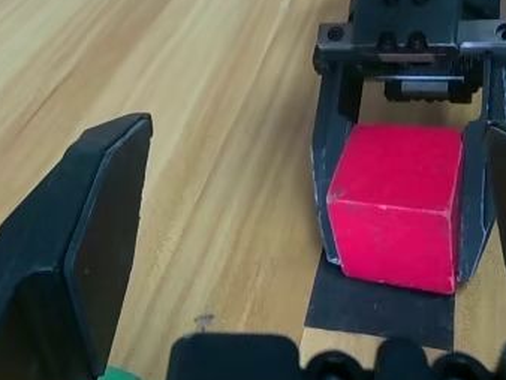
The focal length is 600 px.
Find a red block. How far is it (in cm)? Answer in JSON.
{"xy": [392, 192], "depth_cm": 19.7}
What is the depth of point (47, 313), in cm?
7.6
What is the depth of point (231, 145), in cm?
28.7
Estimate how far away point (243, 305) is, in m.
0.22
